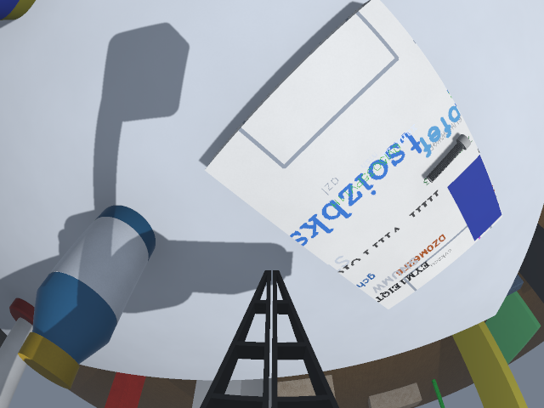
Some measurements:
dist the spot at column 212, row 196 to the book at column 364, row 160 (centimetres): 8.8
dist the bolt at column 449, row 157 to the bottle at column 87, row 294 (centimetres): 19.5
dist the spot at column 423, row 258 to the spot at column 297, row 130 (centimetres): 12.4
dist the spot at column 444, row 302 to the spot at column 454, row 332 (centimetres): 9.7
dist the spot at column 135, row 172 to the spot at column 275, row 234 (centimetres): 9.7
